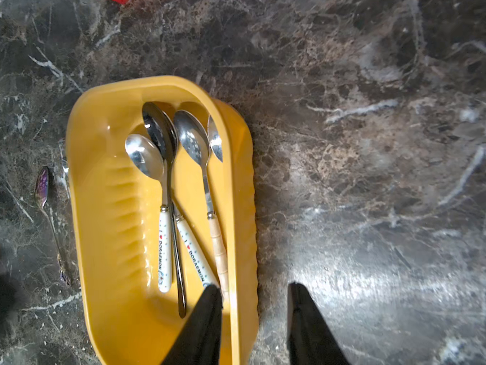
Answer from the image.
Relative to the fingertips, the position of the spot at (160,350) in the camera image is lower.
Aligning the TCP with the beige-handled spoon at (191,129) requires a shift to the left.
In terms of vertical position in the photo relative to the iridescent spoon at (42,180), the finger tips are further down.
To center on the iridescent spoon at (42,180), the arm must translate left.
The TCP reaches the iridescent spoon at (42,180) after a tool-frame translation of 29.4 cm left, 9.4 cm down and 22.2 cm forward.
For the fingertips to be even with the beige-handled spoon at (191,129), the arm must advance 13.3 cm.
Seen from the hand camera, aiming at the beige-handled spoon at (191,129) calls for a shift up.
